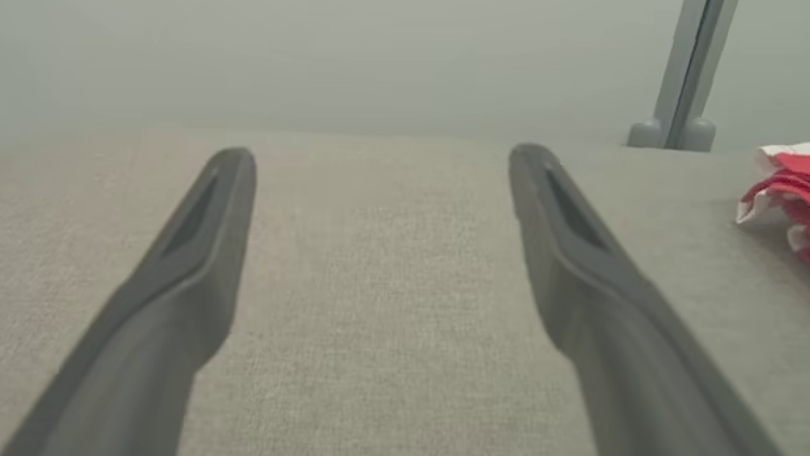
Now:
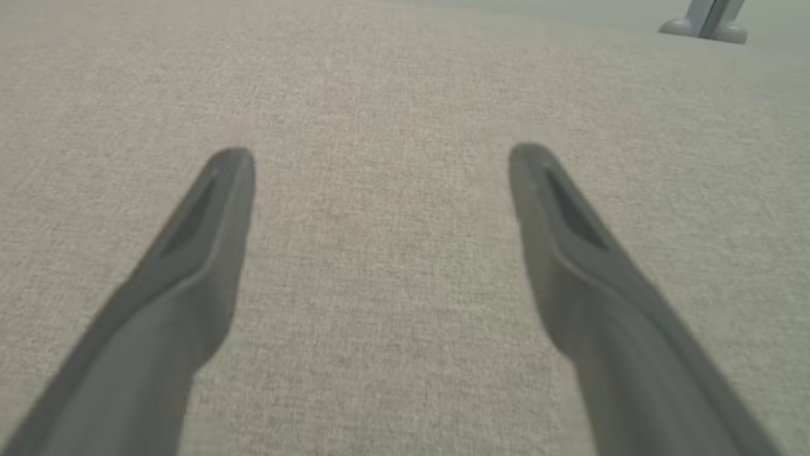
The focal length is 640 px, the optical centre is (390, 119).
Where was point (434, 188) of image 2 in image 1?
[410, 349]
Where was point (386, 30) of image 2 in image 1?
[357, 174]
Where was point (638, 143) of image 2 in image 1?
hidden
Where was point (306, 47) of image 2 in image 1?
[279, 200]
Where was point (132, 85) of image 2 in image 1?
[107, 258]
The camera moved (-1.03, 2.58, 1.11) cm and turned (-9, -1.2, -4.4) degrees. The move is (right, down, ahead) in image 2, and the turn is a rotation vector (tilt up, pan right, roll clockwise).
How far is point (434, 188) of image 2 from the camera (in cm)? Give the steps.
Match in image 1: (410, 349)
Lens distortion: small
Corrected for the turn = (410, 349) rotated by (9, 1.2, 4.4) degrees = (409, 242)
Parallax in y = 242 - 188 = 54 px
Pixels from centre = 242 - 119 = 123 px
Depth = (focal length * move down - pixels from centre * move ahead) / parallax = (640 * 2.58 - 123 * 1.11) / 54 = (1651.2 - 136.53) / 54 = 1514.67 / 54 = 28.0 cm
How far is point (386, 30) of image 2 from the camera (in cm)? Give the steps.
Match in image 1: (357, 174)
Lens distortion: small
Corrected for the turn = (357, 174) rotated by (9, 1.2, 4.4) degrees = (370, 71)
Parallax in y = 71 - 30 = 41 px
Pixels from centre = 71 - 119 = -48 px
Depth = (focal length * move down - pixels from centre * move ahead) / parallax = (640 * 2.58 - (-48) * 1.11) / 41 = (1651.2 - (-53.28)) / 41 = 1704.48 / 41 = 41.6 cm
